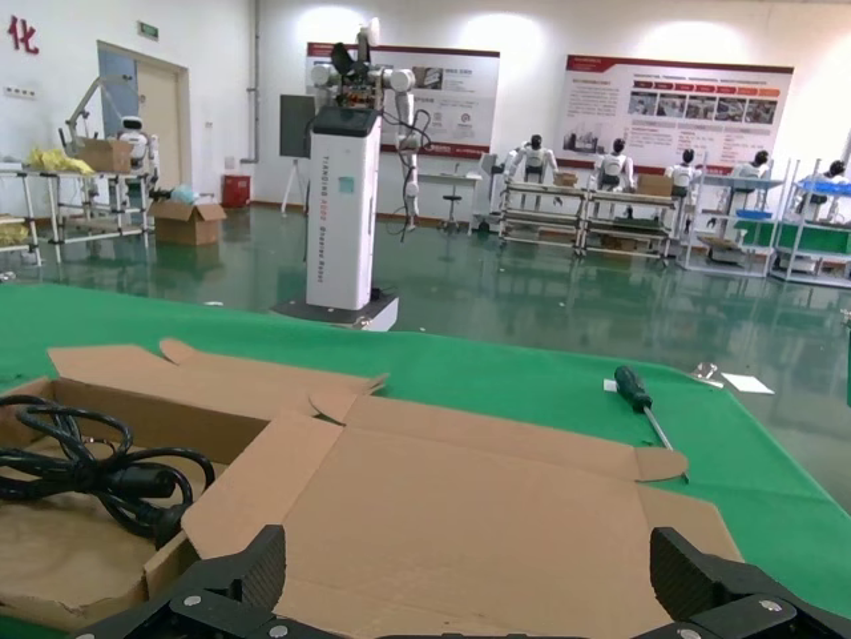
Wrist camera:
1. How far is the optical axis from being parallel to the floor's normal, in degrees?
72°
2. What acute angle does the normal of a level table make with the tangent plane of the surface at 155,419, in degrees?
7°
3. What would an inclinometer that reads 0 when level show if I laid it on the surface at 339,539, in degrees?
1°
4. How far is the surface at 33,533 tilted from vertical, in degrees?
87°
